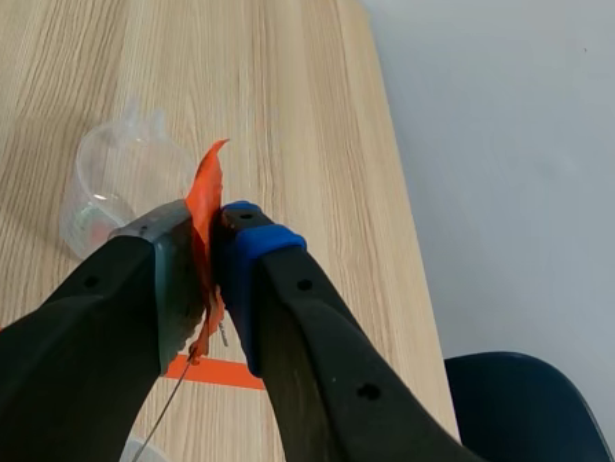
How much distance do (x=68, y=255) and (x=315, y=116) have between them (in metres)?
0.362

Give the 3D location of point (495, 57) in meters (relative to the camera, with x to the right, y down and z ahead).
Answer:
(0.292, -0.271, 0.847)

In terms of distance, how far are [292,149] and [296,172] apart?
1.25 inches

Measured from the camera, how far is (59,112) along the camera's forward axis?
0.455m

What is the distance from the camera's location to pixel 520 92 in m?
0.862

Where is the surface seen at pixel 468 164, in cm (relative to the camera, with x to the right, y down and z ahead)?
(28.3, -11.8, 96.9)

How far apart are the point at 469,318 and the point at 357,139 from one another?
2.069 feet

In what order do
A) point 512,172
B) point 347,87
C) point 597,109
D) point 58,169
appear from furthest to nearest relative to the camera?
point 512,172, point 597,109, point 347,87, point 58,169

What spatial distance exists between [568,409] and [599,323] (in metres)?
0.525

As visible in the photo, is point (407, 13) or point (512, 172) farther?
point (512, 172)

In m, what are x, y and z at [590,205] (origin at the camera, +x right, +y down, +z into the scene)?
(0.465, -0.043, 0.917)

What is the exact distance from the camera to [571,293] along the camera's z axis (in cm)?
102.7

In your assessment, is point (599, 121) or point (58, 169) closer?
point (58, 169)

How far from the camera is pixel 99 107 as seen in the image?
1.581 ft

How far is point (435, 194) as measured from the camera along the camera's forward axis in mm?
1032

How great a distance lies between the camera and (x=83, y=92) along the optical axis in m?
0.480

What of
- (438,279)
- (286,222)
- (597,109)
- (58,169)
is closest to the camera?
(58,169)

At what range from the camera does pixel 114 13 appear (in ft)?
1.793

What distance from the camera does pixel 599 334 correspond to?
41.39 inches

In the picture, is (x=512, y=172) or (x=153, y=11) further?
(x=512, y=172)

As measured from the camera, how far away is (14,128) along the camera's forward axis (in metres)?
0.423

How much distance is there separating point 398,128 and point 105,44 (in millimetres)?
593

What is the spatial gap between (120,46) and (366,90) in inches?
14.11
